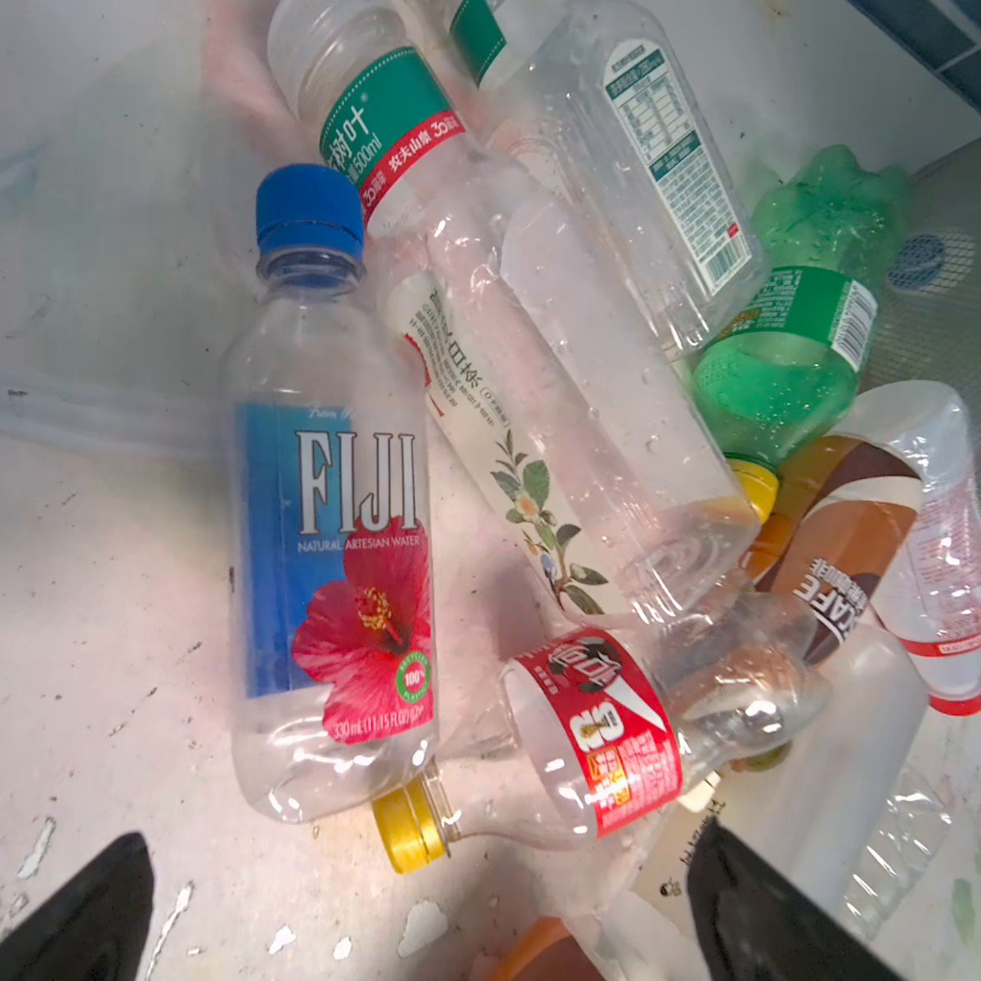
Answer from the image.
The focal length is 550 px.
<question>Measure how far the Fiji bottle seen at (333, 526) is from the gripper's fingertips. No need to be exact.</question>
<answer>about 74 millimetres</answer>
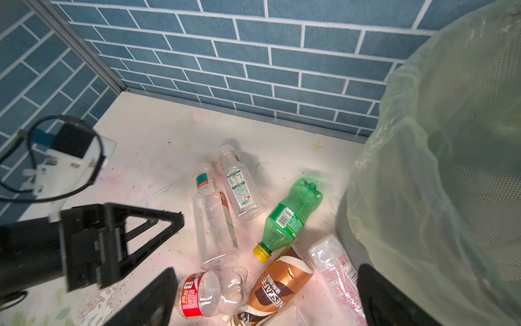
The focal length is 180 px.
<question>Measure how far the green bottle seen at (290, 217) is from the gripper's fingertips. No need to be exact.</question>
<answer>about 234 millimetres</answer>
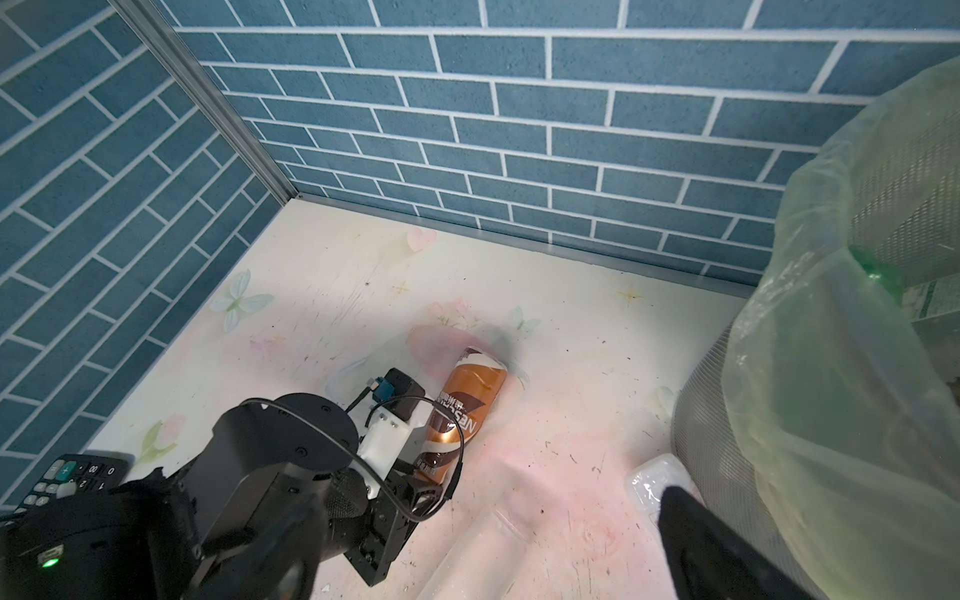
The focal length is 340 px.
<question>Measure how far the bottle seen at (470, 400) is from the gripper's fingertips. No need to be exact.</question>
<answer>about 272 millimetres</answer>
